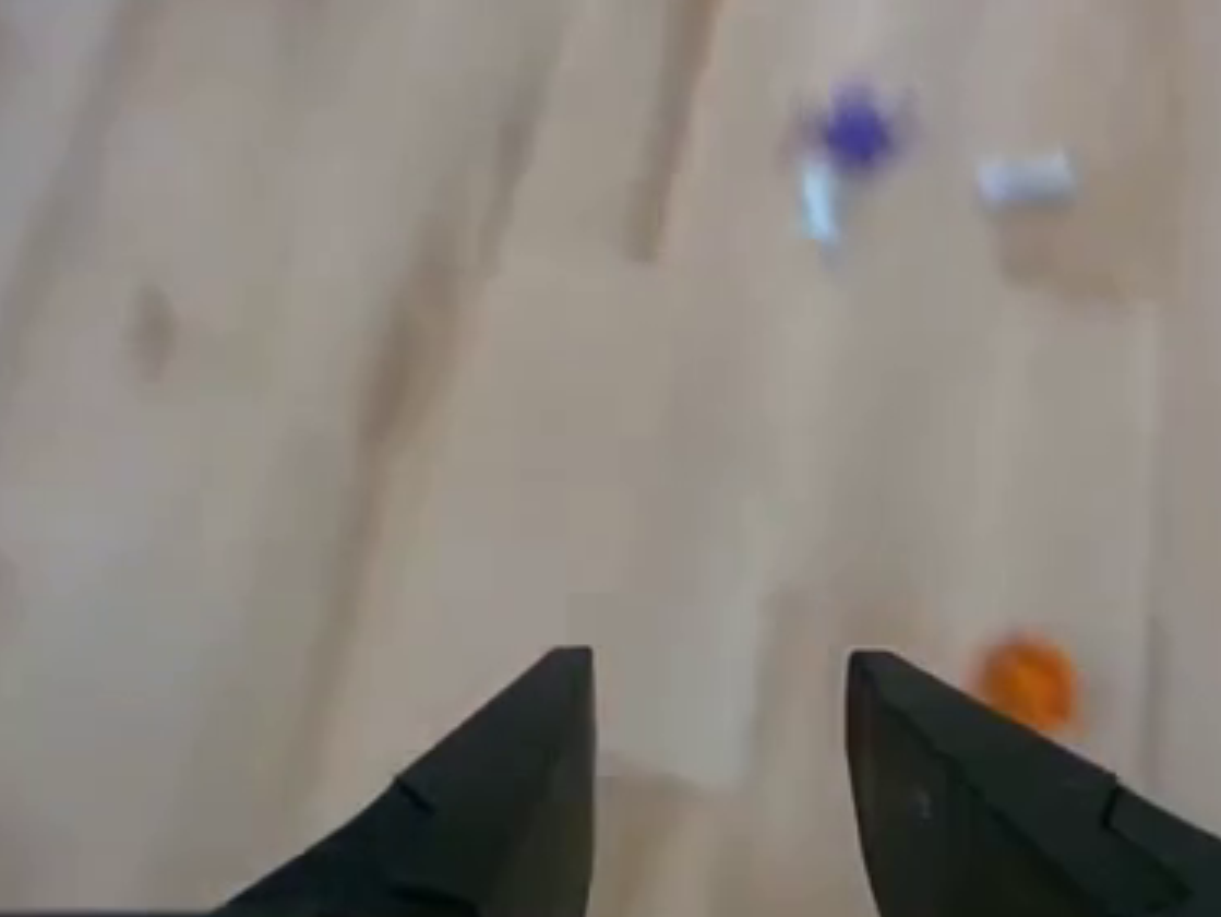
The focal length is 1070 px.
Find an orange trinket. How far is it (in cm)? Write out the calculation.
Location: (1029, 686)
Edges: (982, 655), (1082, 705)
Apparent size = sqrt((1082 - 982)^2 + (705 - 655)^2) = 112 px
Actual size: about 2.4 cm
Depth = focal length * actual size / apparent size = 1070 * 2.4 / 112 = 22.9 cm
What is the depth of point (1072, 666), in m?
0.24
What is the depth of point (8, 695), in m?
0.25
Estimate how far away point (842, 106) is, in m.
0.29
